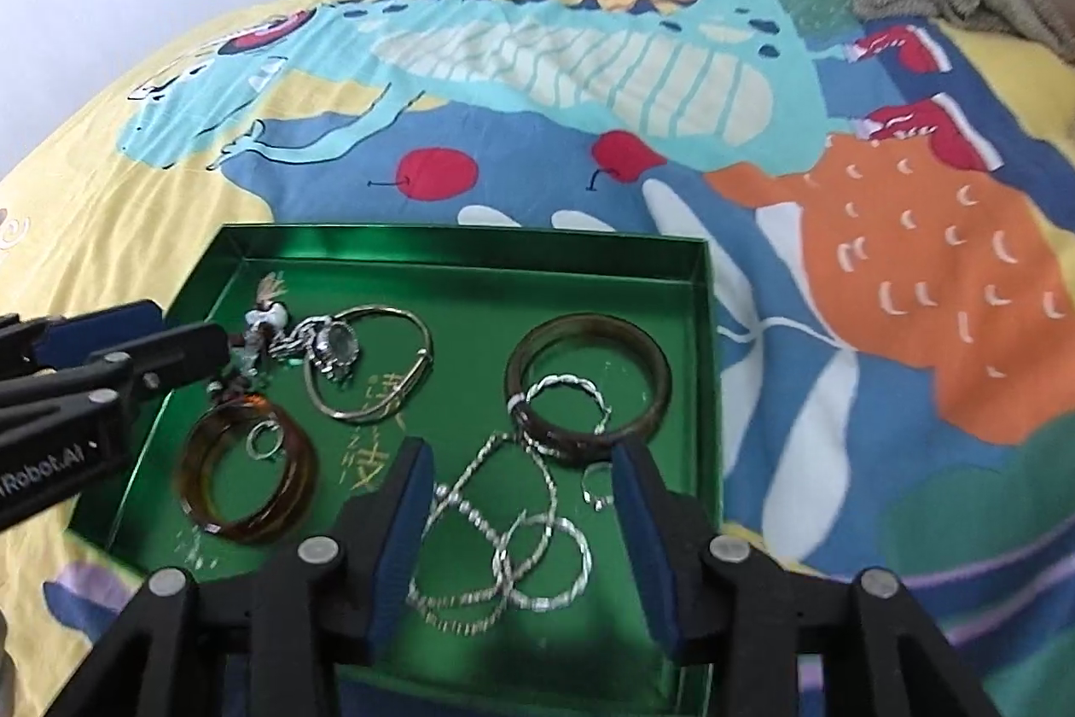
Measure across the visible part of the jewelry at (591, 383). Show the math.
True size ≈ 7.7 cm
Endpoints: (514, 420), (661, 350)
Size in pixels = √((661 - 514)² + (420 - 350)²) = 163 px
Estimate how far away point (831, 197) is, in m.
0.293
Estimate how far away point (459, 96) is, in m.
0.428
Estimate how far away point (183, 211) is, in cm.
38.0
